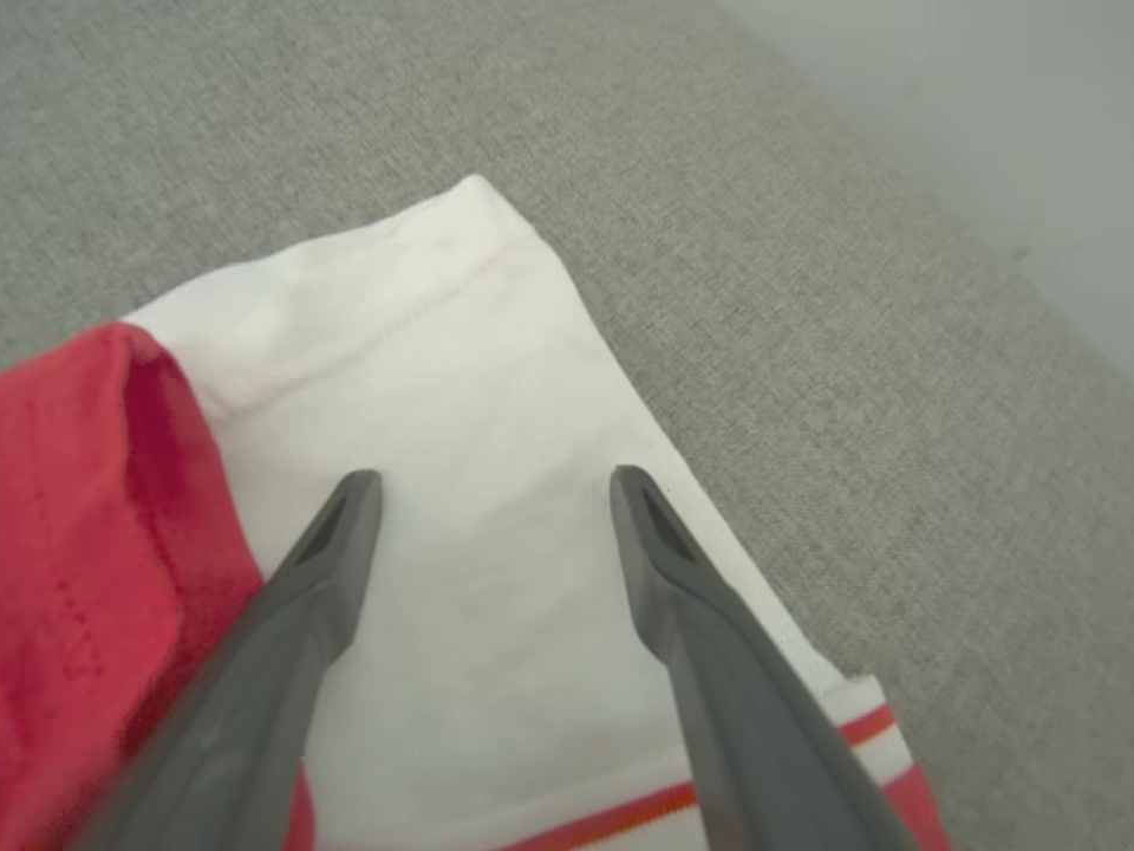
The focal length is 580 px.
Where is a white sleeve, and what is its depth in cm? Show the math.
Location: (470, 390)
Edges: (401, 212), (614, 809)
Size in the image = sqrt((614 - 401)^2 + (809 - 212)^2) = 634 px
Real size ≈ 12.0 cm
Distance = focal length * real size / size in the image = 580 * 12.0 / 634 = 11.0 cm
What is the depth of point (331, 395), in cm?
11.1
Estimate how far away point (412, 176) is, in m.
0.125
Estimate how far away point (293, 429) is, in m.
0.108
